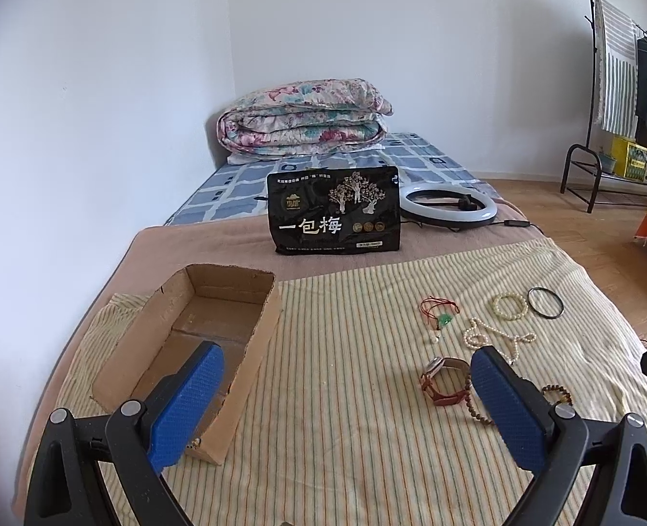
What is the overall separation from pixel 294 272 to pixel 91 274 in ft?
1.463

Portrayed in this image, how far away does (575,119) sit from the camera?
141.7cm

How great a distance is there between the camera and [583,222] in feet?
3.925

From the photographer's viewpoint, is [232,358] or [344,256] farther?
[344,256]

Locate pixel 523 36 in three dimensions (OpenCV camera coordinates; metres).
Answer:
(1.258, -1.478, 1.163)

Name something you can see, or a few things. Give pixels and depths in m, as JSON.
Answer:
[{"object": "box", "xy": [252, 343], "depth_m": 0.311}]

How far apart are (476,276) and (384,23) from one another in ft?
5.186

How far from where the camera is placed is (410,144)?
1.347 meters

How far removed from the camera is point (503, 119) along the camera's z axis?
1526mm

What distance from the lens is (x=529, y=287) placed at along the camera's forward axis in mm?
406

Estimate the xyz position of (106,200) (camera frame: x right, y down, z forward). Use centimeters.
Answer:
(-50.5, -14.1, 54.4)

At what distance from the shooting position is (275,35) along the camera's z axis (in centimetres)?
128.7

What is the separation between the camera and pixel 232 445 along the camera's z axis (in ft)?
0.863

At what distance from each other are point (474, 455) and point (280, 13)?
189.6 cm

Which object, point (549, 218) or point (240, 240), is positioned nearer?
point (240, 240)

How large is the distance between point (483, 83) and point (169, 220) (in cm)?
184.7

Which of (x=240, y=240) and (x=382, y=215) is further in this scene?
(x=240, y=240)

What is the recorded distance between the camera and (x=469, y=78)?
4.593 feet
